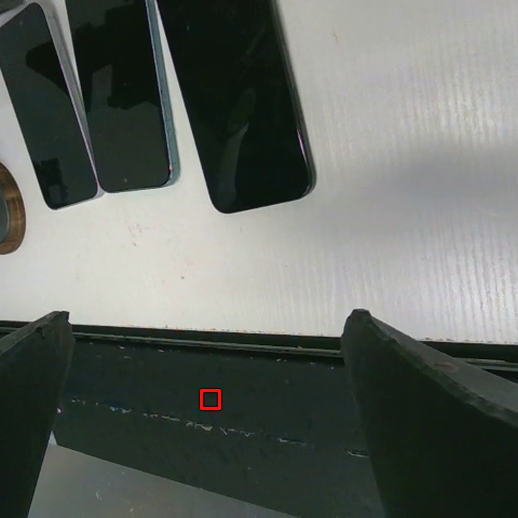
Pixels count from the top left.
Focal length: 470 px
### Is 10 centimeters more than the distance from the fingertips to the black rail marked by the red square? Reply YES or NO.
NO

